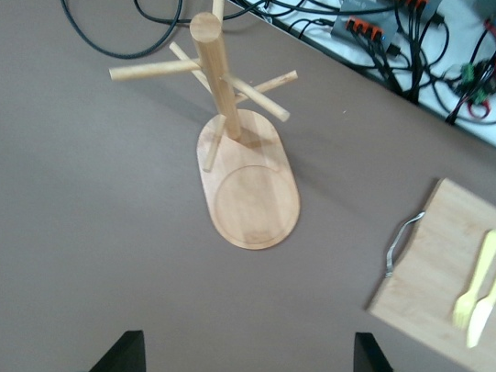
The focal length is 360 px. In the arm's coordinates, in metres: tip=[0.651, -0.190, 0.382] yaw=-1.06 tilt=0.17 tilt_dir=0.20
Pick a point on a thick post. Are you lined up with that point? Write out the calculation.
Thick post: pixel (206, 34)
Where the gripper would land: (253, 276)
Error right in the picture ≈ -0.030 m
Error up in the picture ≈ 0.210 m
Picture right, in the arm's axes = (cos(yaw), sin(yaw)) = (cos(-1.06), sin(-1.06)) = (0.489, -0.872)
Picture up, in the arm's axes = (-sin(yaw), cos(yaw)) = (0.872, 0.489)
Move = error right × picture right + error up × picture up = -0.030 × (0.489, -0.872) + 0.210 × (0.872, 0.489) = (0.168, 0.129) m
New position = tip + move = (0.651, -0.190) + (0.168, 0.129) = (0.819, -0.061) m
Length of the move = √(0.168² + 0.129²) = 0.212 m
Lined up (within 0.02 m)? 0.212 ≥ 0.02, so no
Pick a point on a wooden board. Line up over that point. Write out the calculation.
Wooden board: pixel (413, 300)
Where the gripper would land: (253, 276)
Error right in the picture ≈ 0.244 m
Error up in the picture ≈ -0.042 m
Picture right, in the arm's axes = (cos(yaw), sin(yaw)) = (cos(-1.06), sin(-1.06)) = (0.489, -0.872)
Picture up, in the arm's axes = (-sin(yaw), cos(yaw)) = (0.872, 0.489)
Move = error right × picture right + error up × picture up = 0.244 × (0.489, -0.872) + (-0.042) × (0.872, 0.489) = (0.083, -0.233) m
New position = tip + move = (0.651, -0.190) + (0.083, -0.233) = (0.734, -0.423) m
Length of the move = √(0.083² + (-0.233)²) = 0.247 m
Lined up to begin with (within 0.02 m)? 0.247 ≥ 0.02, so no
